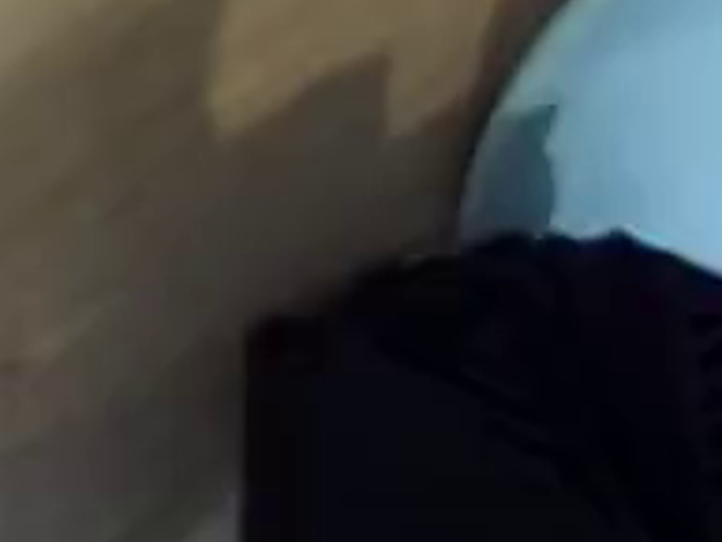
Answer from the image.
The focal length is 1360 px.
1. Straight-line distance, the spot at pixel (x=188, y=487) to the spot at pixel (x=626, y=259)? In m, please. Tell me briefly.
0.064 m or so.
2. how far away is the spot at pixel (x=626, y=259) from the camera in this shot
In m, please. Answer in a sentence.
That's 0.182 m.
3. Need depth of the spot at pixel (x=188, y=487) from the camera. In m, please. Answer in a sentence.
Its depth is about 0.170 m.
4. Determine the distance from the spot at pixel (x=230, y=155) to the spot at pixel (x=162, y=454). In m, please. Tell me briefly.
Somewhere around 0.038 m.
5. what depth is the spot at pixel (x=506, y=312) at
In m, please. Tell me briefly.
0.174 m or so.
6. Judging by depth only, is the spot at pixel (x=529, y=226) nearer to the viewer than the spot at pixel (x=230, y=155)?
Nope.
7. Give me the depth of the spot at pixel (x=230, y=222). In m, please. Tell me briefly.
Looks like 0.153 m.
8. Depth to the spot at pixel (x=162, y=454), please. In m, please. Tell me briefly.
0.162 m.
